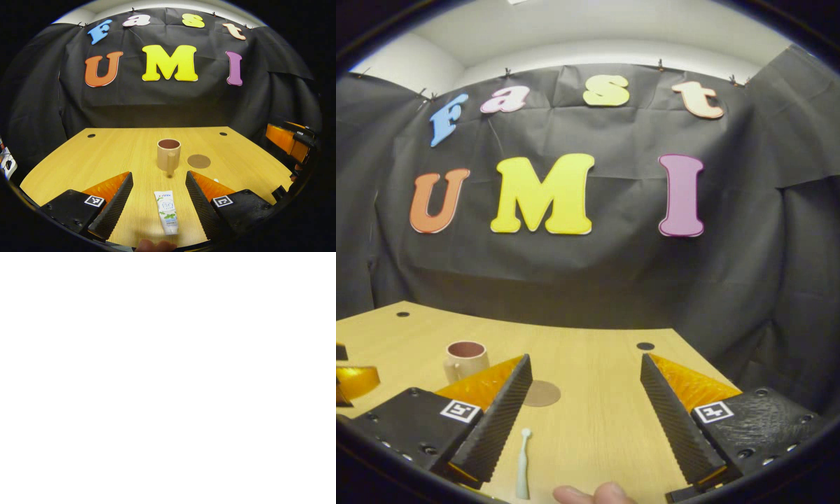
[request] In this picture, how far from the camera is the coaster at (199, 161)?
[reply] 14.3 inches or so.
[request] Work out how far the spot at pixel (96, 65) is from the spot at pixel (235, 155).
[reply] Best guess: 36.3 inches.
[request] From the camera's viewpoint, is the cup at (168, 153) closer in than the counter at (93, 157)? Write 1 for yes and 0 for no.
[reply] 1
[request] Does the camera see the spot at pixel (235, 155) at a greater distance than the toothpaste at (167, 211)? Write 1 for yes and 0 for no.
[reply] 1
[request] The spot at pixel (123, 168) or the spot at pixel (253, 116): which one is farther away from the camera?
[reply] The spot at pixel (253, 116) is farther.
[request] Judging by depth only, is the spot at pixel (200, 131) nearer to the viewer than the spot at pixel (244, 168)? Write 1 for yes and 0 for no.
[reply] 0
